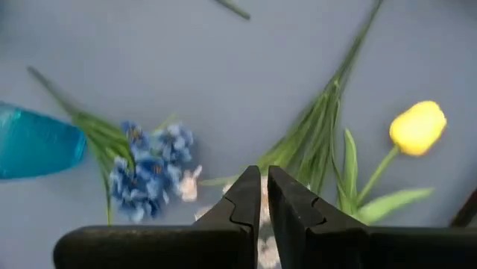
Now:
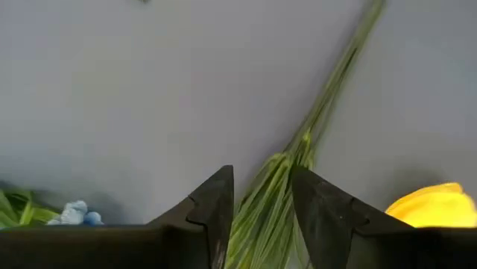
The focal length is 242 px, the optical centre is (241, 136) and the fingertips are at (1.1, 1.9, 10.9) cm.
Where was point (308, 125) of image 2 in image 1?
[337, 76]
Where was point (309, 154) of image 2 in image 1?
[337, 96]
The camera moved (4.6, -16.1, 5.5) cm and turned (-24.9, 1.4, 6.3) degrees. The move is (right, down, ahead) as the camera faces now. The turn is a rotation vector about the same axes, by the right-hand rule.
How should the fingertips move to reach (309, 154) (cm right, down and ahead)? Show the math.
Same point in image 1: (337, 96)
Lens distortion: small
Without the rotation = (337, 96) rotated by (24.9, -1.4, -6.3) degrees = (336, -41)
Parallax in y = -41 - 154 = -195 px
Pixels from centre = -41 - 136 = -177 px
Depth = (focal length · move down - pixels from centre · move ahead) / parallax = (242 · (-16.1) - (-177) · 5.5) / (-195) = (-3896.2 - (-973.5)) / (-195) = -2922.7 / (-195) = 15.0 cm
Right of the camera = (x - centre x) · depth / focal length = (309 - 241) · 15.0 / 242 = 4.2 cm
Down from the camera = (y - centre y) · depth / focal length = (154 - 136) · 15.0 / 242 = 1.1 cm
From the fingertips = (right, down, depth) - fingertips = (4.2, 1.1, 15.0) - (1.1, 1.9, 10.9) = (3.1, -0.8, 4.1) cm
Between the fingers? no
